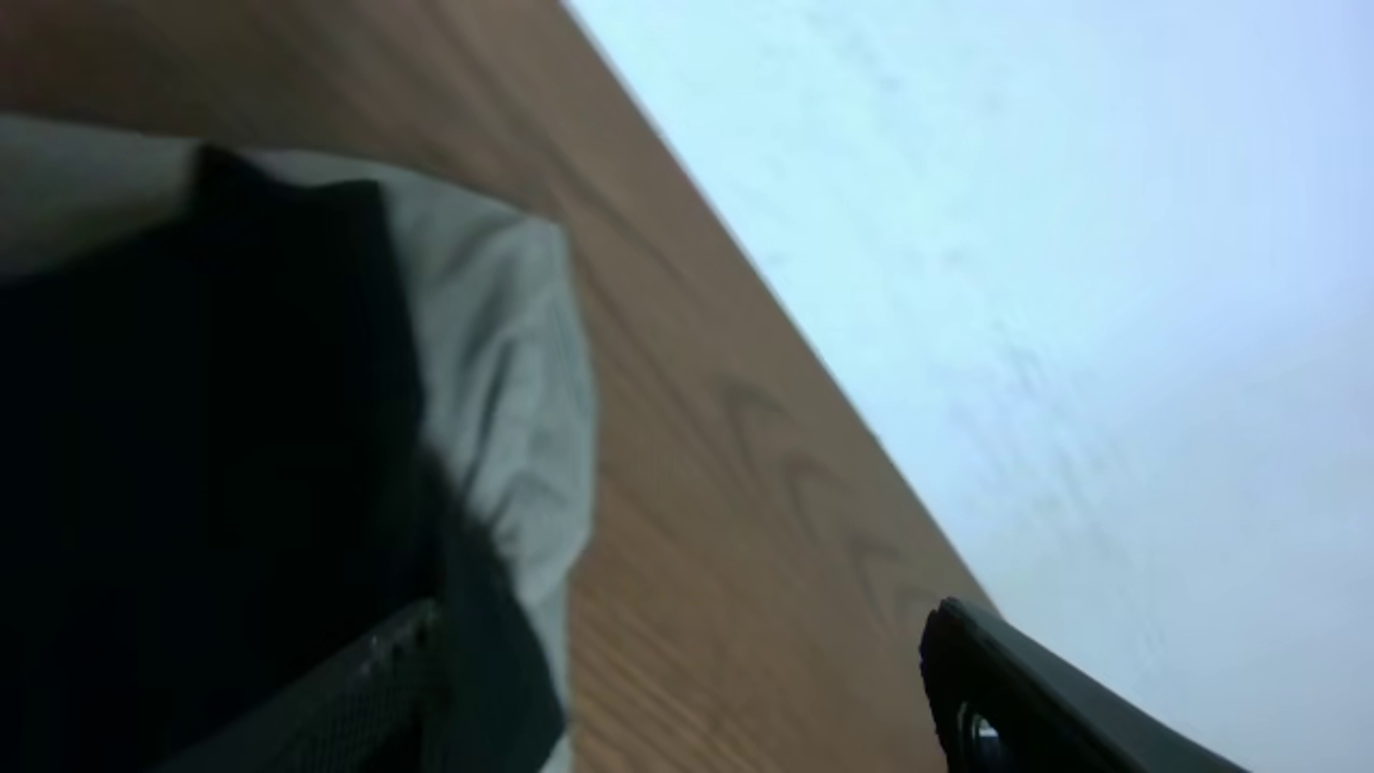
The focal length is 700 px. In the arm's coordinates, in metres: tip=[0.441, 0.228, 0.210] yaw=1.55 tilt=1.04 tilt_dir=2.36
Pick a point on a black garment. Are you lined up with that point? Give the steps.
Black garment: pixel (230, 518)
Spot straight below the gripper: (287, 585)
Error right in the image ≈ -0.014 m
Error up in the image ≈ 0.017 m
Image right, in the arm's axes = (cos(yaw), sin(yaw)) = (cos(1.55), sin(1.55)) = (0.021, 1.000)
Image up, in the arm's axes = (-sin(yaw), cos(yaw)) = (-1.000, 0.021)
Move = error right × image right + error up × image up = -0.014 × (0.021, 1.000) + 0.017 × (-1.000, 0.021) = (-0.017, -0.014) m
Target = tip + move = (0.441, 0.228) + (-0.017, -0.014) = (0.424, 0.214) m
Length of the move = √((-0.017)² + (-0.014)²) = 0.022 m
Lined up (within 0.02 m)? 0.022 ≥ 0.02, so no
